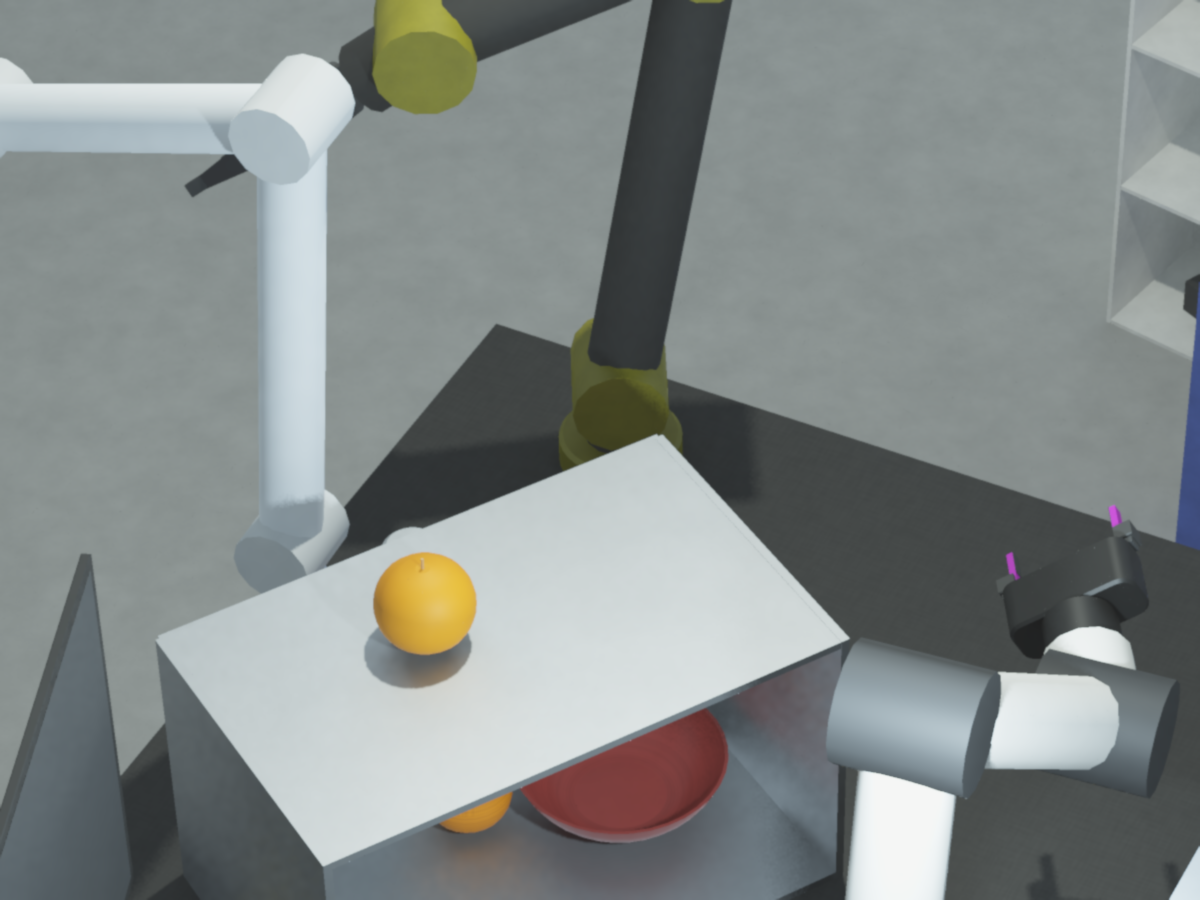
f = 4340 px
What's the distance from my viewpoint to pixel (106,887)? Answer in a sentence. Pixel (106,887) is at a depth of 3.41 meters.
Please report the distance between the lens and pixel (786,761). Answer in a sentence. Pixel (786,761) has a depth from the camera of 3.68 meters.
what is distance of pixel (599,828) to the camera
Answer in a sentence. The picture puts pixel (599,828) at a depth of 3.71 meters.
How far off is pixel (581,446) from whoever took this picture? Answer in a sentence. Relative to the camera, pixel (581,446) sits at a depth of 4.05 meters.
Let me know the depth of pixel (1025,510). Answer in a sentence. Pixel (1025,510) lies at roughly 4.02 meters from the camera.
How distant is pixel (599,828) from pixel (106,887)? Answer in a sentence. The actual distance between pixel (106,887) and pixel (599,828) is close to 0.49 meters.
How far into the scene is pixel (985,813), counting from the camera? Answer in a sentence. The camera depth at pixel (985,813) is 3.73 meters.
Let me know the depth of pixel (791,868). Answer in a sentence. The z-distance from the camera to pixel (791,868) is 3.68 meters.
